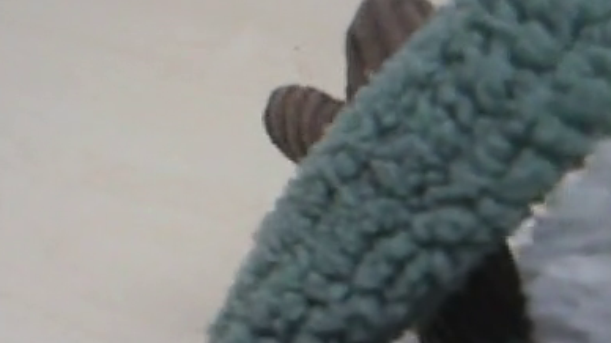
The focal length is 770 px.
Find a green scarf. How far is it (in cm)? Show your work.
Position in the image: (411, 183)
Edges: (330, 129), (475, 267)
Size in pixels = sqrt((475 - 330)^2 + (267 - 129)^2) = 200 px
Real size: about 2.4 cm
Depth = focal length * real size / size in pixels = 770 * 2.4 / 200 = 9.2 cm
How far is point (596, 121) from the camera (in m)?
0.082
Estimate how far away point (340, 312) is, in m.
0.100
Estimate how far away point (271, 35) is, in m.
0.328
